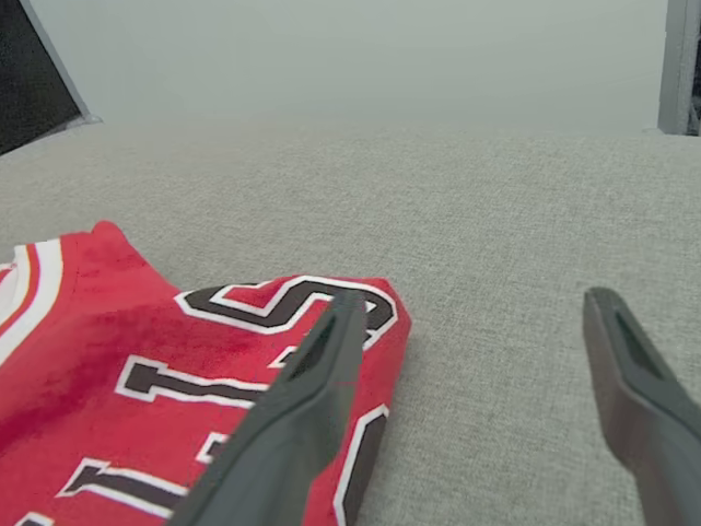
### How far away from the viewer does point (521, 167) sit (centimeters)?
31.7 centimeters, roughly.

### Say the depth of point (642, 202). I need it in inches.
Point (642, 202) sits about 10.1 inches away.

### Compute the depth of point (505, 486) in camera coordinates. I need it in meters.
Its depth is about 0.159 meters.

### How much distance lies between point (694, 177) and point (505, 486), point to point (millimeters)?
I get 214 millimeters.

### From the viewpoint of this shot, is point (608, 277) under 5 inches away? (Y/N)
N

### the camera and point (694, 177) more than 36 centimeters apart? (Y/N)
N

